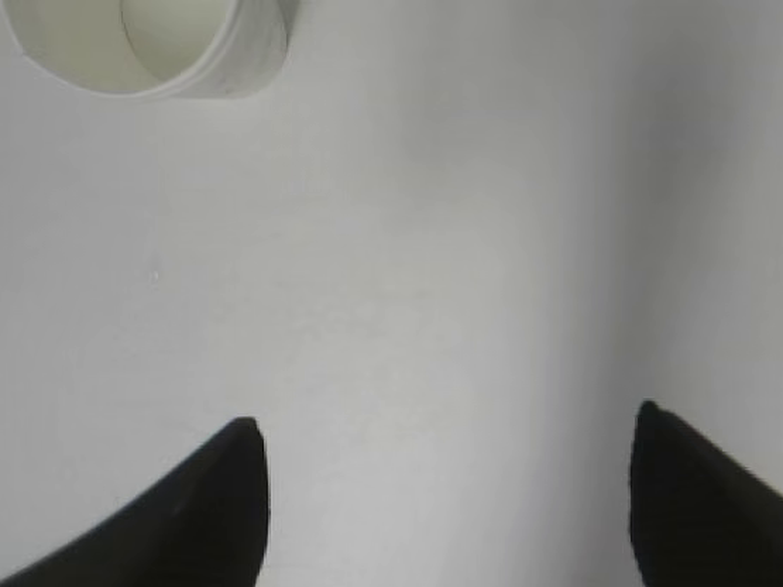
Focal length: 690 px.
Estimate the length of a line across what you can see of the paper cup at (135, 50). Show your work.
Actual span: about 9.6 cm
Edge pixels: (21, 50), (285, 50)
Span in pixels = 285 - 21 = 264 px
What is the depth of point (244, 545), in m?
0.107
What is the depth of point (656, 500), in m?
0.107
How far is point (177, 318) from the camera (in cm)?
30.7
